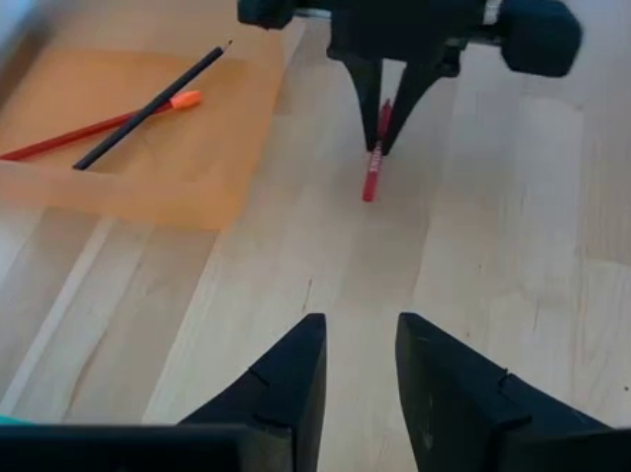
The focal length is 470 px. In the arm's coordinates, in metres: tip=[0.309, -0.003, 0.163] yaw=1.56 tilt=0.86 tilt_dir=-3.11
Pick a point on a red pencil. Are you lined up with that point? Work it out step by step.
Red pencil: at (92, 132)
Where the gripper would land if it went straight down: (357, 446)
Error right in the image ≈ -0.205 m
Error up in the image ≈ 0.241 m
Image right, in the arm's axes = (cos(yaw), sin(yaw)) = (cos(1.56), sin(1.56)) = (0.011, 1.000)
Image up, in the arm's axes = (-sin(yaw), cos(yaw)) = (-1.000, 0.011)
Move = error right · image right + error up · image up = -0.205 · (0.011, 1.000) + 0.241 · (-1.000, 0.011) = (-0.243, -0.202) m
Goal = tip + move = (0.309, -0.003) + (-0.243, -0.202) = (0.066, -0.205) m
Distance to move = √((-0.243)² + (-0.202)²) = 0.316 m
Lined up (within 0.02 m)? 0.316 ≥ 0.02, so no
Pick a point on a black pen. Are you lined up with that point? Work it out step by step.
Black pen: at (150, 105)
Where the gripper would land if it went straight down: (357, 446)
Error right in the image ≈ -0.156 m
Error up in the image ≈ 0.258 m
Image right, in the arm's axes = (cos(yaw), sin(yaw)) = (cos(1.56), sin(1.56)) = (0.011, 1.000)
Image up, in the arm's axes = (-sin(yaw), cos(yaw)) = (-1.000, 0.011)
Move = error right · image right + error up · image up = -0.156 · (0.011, 1.000) + 0.258 · (-1.000, 0.011) = (-0.260, -0.153) m
Goal = tip + move = (0.309, -0.003) + (-0.260, -0.153) = (0.049, -0.156) m
Distance to move = √((-0.260)² + (-0.153)²) = 0.302 m
Lined up (within 0.02 m)? 0.302 ≥ 0.02, so no
